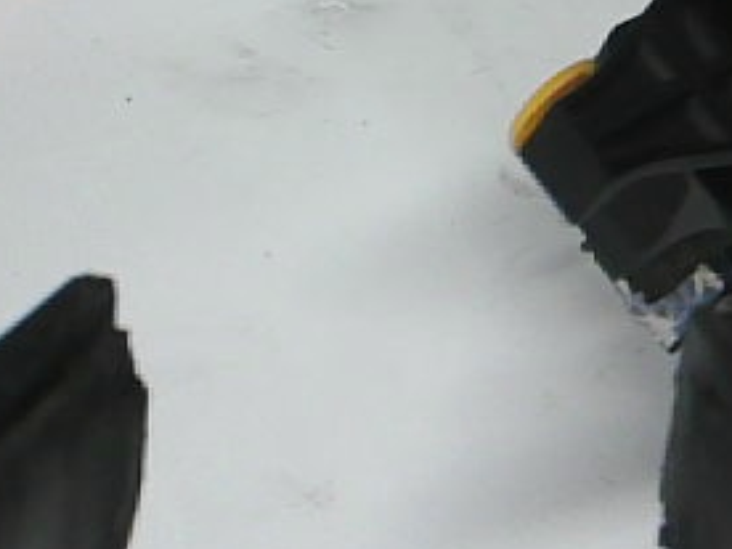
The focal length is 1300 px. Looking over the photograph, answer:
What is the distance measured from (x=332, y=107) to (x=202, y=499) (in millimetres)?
154

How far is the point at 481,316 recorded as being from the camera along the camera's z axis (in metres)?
0.435

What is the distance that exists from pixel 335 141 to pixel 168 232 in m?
0.069

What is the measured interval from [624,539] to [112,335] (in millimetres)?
311

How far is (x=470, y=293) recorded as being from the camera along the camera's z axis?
439 millimetres

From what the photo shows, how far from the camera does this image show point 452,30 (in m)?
0.502

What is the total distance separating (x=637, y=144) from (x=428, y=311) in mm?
165

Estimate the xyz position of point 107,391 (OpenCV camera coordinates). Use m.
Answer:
(-0.021, 0.009, 0.109)

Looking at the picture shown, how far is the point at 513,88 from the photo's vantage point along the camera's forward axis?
0.488 m

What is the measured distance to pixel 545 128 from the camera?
11.95 inches

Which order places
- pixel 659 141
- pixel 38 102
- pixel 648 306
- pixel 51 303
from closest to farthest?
pixel 51 303, pixel 659 141, pixel 648 306, pixel 38 102

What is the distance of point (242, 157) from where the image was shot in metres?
0.465

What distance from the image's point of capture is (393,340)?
0.428m

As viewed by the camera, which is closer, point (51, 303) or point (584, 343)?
point (51, 303)

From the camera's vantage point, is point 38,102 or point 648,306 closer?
point 648,306

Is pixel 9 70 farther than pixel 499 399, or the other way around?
pixel 9 70

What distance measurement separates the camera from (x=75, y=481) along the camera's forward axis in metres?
0.104

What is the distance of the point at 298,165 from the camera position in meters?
0.464

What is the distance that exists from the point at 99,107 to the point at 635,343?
207 millimetres

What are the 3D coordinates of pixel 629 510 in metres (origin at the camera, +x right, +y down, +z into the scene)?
(0.079, 0.070, 0.401)

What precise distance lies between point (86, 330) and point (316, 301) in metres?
0.330

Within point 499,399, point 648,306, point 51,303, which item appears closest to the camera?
point 51,303

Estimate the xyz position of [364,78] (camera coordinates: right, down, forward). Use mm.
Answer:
(-1, -74, 488)
